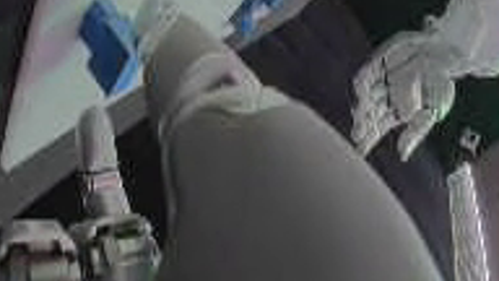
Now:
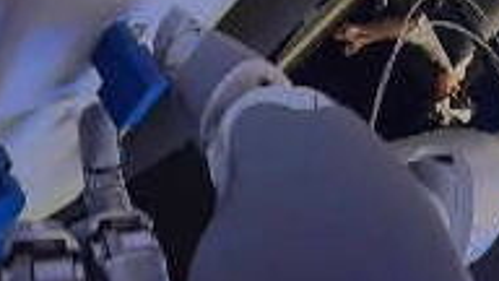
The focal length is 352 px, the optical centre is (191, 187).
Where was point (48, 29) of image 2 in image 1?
out of view
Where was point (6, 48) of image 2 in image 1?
out of view
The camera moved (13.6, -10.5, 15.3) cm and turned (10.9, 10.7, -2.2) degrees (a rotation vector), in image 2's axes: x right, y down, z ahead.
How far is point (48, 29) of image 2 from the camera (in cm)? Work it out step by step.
Match in image 1: out of view, so can't triangulate
Depth ≈ 9.5 cm
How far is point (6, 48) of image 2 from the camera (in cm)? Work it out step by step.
Match in image 1: out of view, so can't triangulate
Depth ≈ 8.9 cm
